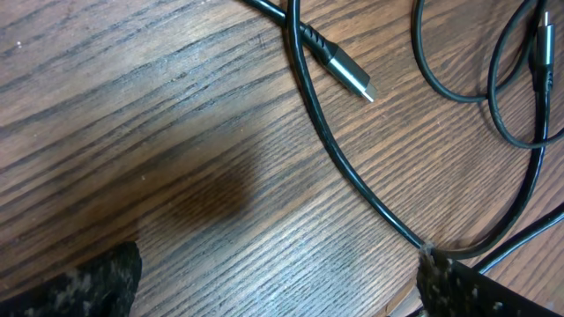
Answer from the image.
the silver plug at (x=350, y=77) or the spot at (x=511, y=30) nearer camera	silver plug at (x=350, y=77)
z offset the spot at (x=370, y=215) from the spot at (x=212, y=99) (mm)	28
more distant: the spot at (x=25, y=194) or the spot at (x=490, y=205)	spot at (x=490, y=205)
